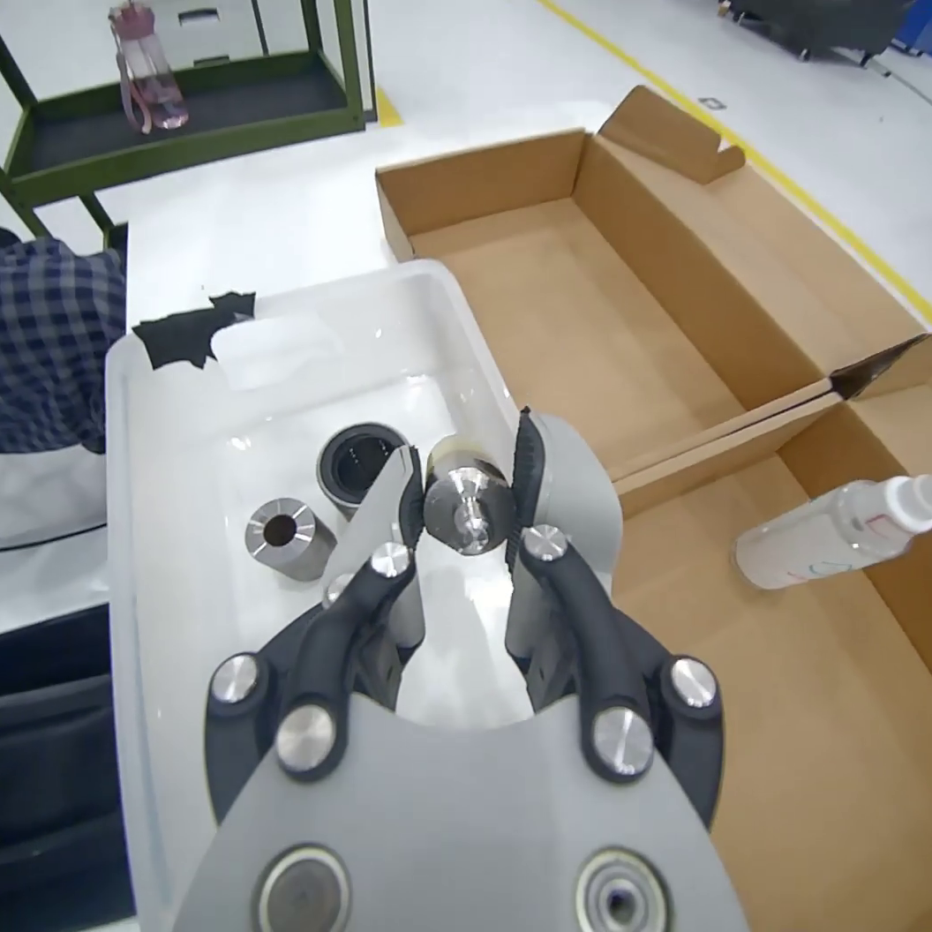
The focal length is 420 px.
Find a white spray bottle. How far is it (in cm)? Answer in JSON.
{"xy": [852, 529], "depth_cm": 19.3}
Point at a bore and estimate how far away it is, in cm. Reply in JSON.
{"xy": [284, 537], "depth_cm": 24.1}
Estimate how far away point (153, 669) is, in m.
0.17
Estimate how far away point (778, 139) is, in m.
1.85
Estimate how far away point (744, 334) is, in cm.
31.3
